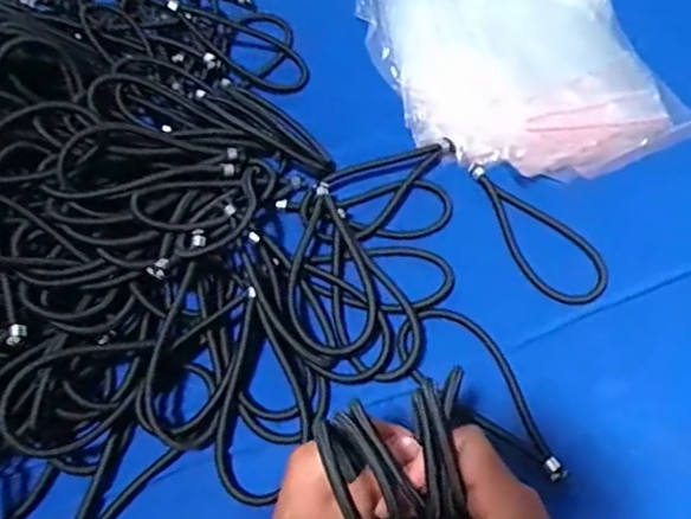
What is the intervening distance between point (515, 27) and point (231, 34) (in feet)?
1.057

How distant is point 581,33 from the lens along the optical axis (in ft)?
2.391

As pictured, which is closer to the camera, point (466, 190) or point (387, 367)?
point (387, 367)

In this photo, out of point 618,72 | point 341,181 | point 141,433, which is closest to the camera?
point 141,433

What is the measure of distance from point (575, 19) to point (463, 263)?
0.339 meters

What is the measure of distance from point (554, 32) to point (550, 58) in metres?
0.053

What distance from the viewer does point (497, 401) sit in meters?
0.543

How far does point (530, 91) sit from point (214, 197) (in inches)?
12.47

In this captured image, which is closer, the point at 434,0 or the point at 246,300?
the point at 246,300

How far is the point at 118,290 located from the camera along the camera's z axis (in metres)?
0.536

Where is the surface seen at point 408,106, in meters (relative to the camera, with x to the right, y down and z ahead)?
(0.066, -0.160, 0.698)

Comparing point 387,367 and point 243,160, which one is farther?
point 243,160

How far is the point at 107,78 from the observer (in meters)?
0.587

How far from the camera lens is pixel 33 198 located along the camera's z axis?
1.886 ft

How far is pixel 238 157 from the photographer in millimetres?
634

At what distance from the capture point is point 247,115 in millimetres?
694

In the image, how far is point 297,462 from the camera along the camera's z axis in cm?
42.1

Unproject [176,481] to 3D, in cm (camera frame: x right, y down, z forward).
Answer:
(-12.7, 16.7, 50.3)

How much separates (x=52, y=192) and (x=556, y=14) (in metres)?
0.554

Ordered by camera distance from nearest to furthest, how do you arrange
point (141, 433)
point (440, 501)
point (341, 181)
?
point (440, 501), point (141, 433), point (341, 181)

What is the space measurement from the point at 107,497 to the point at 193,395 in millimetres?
97

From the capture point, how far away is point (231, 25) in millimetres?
781

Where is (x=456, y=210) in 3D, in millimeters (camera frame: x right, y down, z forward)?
(106, -47, 637)
